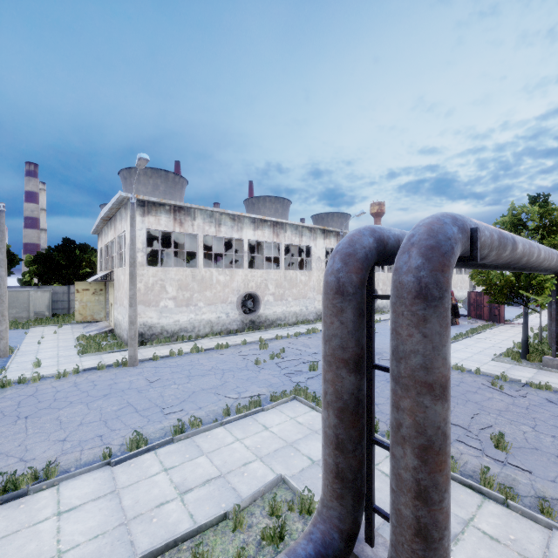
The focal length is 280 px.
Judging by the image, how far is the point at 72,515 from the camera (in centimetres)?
539

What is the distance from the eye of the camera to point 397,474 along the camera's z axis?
9.66ft

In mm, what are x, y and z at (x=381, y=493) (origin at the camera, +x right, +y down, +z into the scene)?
(2179, 4571, 5934)

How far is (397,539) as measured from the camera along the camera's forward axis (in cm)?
294

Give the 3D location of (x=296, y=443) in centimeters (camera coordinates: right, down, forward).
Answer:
(50, 457, 776)

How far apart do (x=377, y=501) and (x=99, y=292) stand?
2992 centimetres

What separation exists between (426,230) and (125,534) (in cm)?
696

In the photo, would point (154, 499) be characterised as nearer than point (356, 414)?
No

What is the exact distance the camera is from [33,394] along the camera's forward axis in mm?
11039

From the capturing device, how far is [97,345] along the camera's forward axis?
704 inches

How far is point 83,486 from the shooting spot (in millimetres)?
6082

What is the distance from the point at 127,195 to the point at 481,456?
20965mm

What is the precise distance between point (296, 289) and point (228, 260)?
743 inches

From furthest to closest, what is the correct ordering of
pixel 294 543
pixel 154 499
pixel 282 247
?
1. pixel 282 247
2. pixel 154 499
3. pixel 294 543

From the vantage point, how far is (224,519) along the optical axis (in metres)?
5.28

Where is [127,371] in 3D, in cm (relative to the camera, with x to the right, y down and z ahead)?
(-745, 457, 1373)

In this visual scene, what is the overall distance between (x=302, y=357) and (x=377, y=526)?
10.9 meters

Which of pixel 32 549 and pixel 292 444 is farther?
pixel 292 444

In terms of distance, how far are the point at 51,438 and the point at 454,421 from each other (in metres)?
12.1

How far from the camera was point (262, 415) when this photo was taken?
9344mm

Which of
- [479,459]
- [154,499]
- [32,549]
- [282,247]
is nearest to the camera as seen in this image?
[32,549]

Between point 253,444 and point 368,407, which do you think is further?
point 253,444

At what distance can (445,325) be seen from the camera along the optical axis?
9.08 ft
